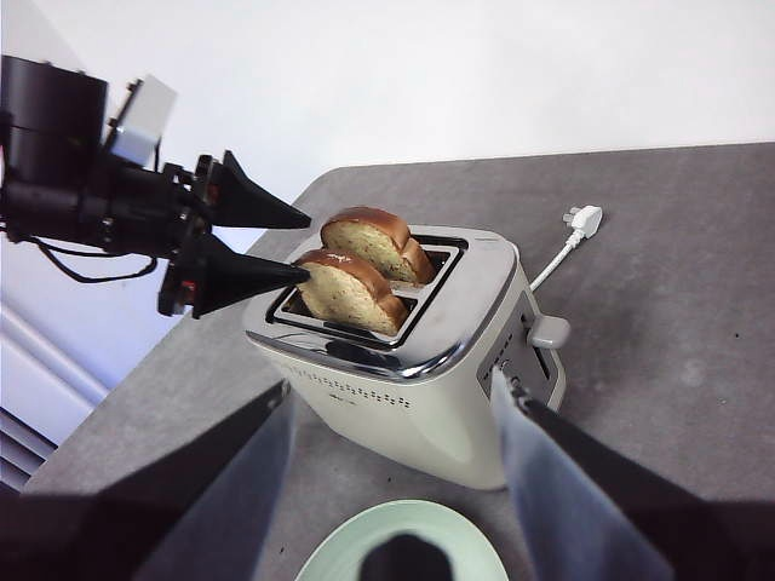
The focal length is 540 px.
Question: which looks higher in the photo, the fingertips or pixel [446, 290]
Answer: Pixel [446, 290]

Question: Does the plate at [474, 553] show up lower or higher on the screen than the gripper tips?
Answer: Lower

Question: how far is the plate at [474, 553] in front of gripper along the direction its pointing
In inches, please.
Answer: About 8.4 in

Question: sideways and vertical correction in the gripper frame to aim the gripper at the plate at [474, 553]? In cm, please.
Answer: 6.2 cm right, 28.1 cm down

